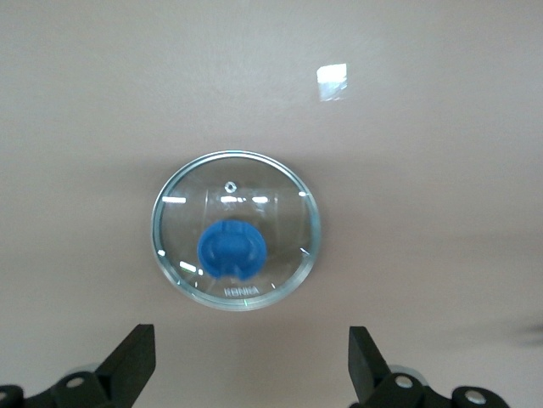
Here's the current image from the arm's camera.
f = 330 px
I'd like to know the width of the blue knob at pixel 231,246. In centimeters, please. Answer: 6.1 cm.
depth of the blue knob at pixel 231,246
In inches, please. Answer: 11.4 in.
